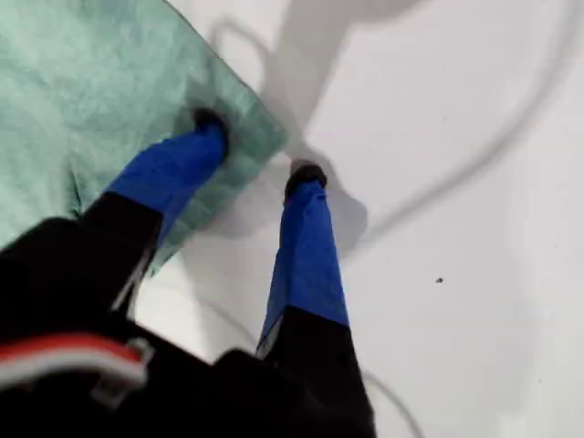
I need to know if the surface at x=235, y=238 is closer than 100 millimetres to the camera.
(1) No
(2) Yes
1
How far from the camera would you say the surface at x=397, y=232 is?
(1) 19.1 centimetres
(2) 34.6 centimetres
1
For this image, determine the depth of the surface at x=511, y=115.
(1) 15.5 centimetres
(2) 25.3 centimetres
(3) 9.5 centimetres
1
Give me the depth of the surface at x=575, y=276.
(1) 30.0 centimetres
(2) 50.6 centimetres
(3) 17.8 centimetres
3
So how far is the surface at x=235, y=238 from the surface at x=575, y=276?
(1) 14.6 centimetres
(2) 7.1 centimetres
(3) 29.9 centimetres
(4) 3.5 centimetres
1
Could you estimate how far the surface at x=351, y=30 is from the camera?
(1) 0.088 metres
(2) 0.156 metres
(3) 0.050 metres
2
